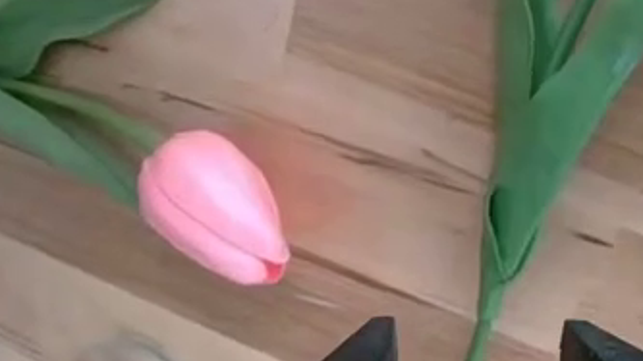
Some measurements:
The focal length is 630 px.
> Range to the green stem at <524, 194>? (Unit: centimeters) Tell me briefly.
Roughly 14.1 cm from the viewpoint.
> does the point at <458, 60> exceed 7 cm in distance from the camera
Yes.
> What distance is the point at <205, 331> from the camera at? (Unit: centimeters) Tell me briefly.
Around 21.8 cm.
